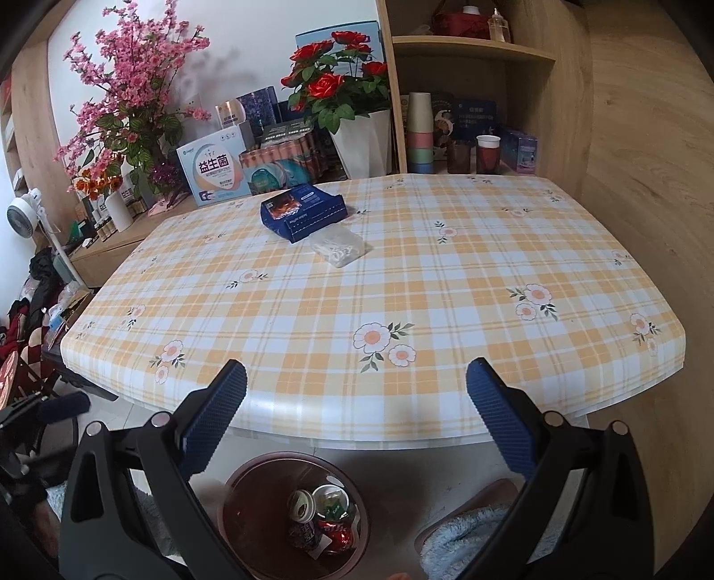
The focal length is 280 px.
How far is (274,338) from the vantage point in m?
0.303

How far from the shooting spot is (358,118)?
562 millimetres

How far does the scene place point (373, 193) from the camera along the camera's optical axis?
57.2cm

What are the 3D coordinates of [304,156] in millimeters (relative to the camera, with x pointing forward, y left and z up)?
(650, 138, 336)

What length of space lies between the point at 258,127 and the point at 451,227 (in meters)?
0.724

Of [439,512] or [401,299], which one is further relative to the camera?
[439,512]

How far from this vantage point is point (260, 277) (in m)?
0.396

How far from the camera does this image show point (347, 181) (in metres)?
0.653

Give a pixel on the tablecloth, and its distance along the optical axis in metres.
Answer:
(401,277), 0.352 metres

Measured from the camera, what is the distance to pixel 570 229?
1.264 feet

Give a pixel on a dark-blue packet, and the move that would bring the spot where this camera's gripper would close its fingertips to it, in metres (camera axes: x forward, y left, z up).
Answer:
[303,212], offset (0.317, 0.092, 0.161)

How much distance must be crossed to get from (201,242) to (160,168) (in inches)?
29.00

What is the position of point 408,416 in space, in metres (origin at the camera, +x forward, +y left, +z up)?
(0.219, -0.044, -0.114)

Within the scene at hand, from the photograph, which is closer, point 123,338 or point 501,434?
point 501,434

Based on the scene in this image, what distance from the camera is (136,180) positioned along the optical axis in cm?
88.5

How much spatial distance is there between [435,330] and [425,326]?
0.012m

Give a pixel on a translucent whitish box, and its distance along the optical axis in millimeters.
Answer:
(337,248), 402 millimeters

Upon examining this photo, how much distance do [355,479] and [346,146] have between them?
0.837 m

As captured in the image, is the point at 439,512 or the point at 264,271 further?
the point at 439,512

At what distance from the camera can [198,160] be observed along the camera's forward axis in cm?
72.6
